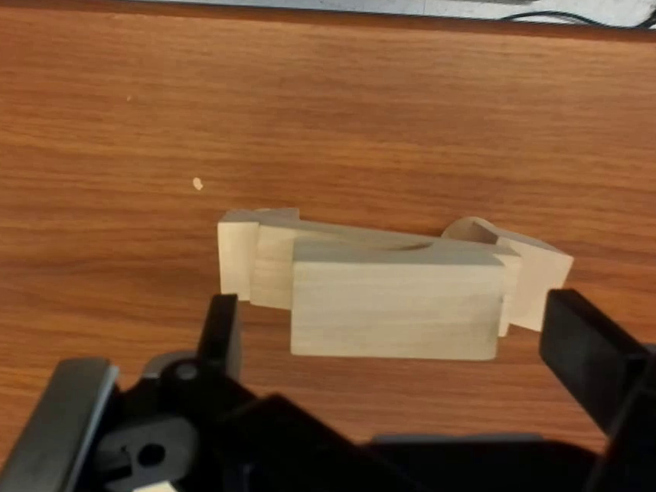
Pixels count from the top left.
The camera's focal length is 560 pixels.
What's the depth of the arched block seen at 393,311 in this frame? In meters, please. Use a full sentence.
The camera sees the arched block seen at 393,311 at a depth of 0.197 m.
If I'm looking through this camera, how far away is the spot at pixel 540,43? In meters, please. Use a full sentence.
In camera coordinates, the spot at pixel 540,43 has a depth of 0.266 m.
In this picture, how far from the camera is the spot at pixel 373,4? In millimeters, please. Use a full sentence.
Relative to the camera, the spot at pixel 373,4 sits at a depth of 979 mm.
